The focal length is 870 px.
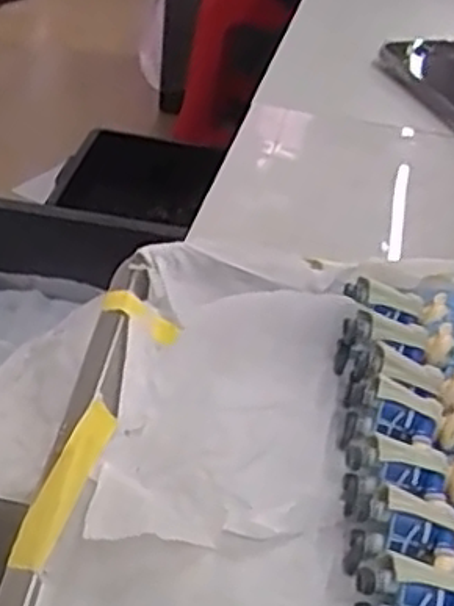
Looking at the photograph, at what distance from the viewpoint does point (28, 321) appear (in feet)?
2.94

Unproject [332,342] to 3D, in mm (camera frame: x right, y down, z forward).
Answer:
(50, 19, 421)

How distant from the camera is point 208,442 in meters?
0.36

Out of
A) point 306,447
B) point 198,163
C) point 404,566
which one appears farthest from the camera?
point 198,163

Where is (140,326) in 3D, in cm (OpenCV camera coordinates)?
(-4.1, 1.2, 41.3)

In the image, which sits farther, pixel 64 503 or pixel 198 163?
pixel 198 163

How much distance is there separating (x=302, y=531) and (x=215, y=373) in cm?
9.6

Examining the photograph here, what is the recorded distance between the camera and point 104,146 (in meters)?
1.51

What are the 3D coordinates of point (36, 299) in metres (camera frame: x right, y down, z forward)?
(-0.201, -0.003, 0.914)

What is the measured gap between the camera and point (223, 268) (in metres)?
0.46

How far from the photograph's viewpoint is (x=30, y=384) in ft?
2.47

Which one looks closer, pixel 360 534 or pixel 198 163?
pixel 360 534

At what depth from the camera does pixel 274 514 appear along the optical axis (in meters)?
0.33

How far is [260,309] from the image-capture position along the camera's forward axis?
422mm

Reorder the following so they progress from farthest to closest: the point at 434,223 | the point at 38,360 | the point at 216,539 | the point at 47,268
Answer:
the point at 47,268 > the point at 38,360 > the point at 434,223 > the point at 216,539

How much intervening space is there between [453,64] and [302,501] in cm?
52.0

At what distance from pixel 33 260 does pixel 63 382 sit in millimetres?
201

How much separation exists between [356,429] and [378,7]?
0.80m

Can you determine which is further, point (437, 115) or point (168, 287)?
point (437, 115)

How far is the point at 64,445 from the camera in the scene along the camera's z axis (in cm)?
32.9

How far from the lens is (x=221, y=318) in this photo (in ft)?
1.39

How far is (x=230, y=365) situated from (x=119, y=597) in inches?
5.57

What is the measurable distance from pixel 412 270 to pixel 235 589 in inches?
8.11
